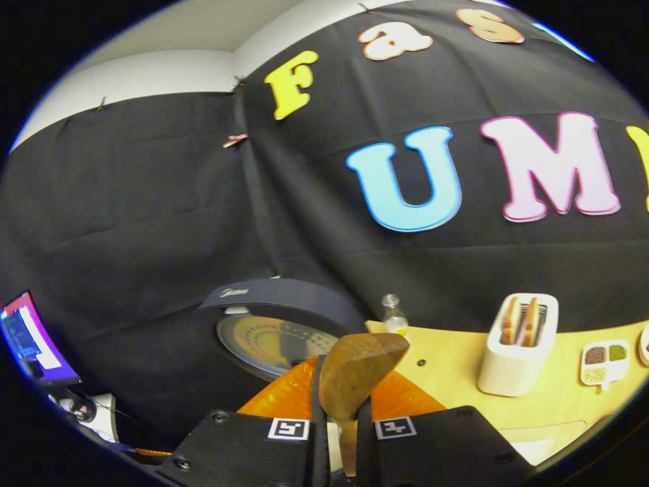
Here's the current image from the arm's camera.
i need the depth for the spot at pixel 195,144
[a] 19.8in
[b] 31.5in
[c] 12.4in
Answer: [b] 31.5in
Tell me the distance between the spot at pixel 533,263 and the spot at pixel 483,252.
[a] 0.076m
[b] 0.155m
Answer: [b] 0.155m
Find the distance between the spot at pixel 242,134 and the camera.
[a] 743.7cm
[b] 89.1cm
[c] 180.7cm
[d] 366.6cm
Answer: [b] 89.1cm
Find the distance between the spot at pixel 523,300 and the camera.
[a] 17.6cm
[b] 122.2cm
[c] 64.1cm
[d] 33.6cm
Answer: [d] 33.6cm
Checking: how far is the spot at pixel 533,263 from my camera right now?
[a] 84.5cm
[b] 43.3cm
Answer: [b] 43.3cm
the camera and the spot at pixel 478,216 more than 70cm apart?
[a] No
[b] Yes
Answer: [a] No
